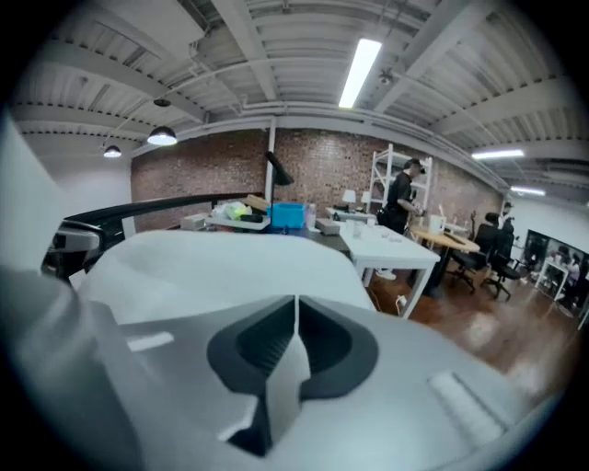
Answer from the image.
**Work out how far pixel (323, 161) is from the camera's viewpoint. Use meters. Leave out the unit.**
2.66

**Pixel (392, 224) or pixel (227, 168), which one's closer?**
pixel (392, 224)

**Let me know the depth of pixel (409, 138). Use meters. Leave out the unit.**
2.25

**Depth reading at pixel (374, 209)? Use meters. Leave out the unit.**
2.72

